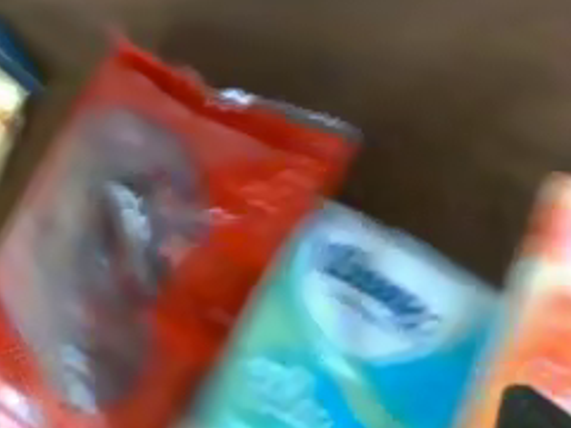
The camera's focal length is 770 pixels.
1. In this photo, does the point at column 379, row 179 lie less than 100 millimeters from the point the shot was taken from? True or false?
False
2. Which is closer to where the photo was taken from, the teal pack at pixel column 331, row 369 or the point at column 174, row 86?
The teal pack at pixel column 331, row 369
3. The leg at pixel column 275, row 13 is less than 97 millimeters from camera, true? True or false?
Can't see any leg
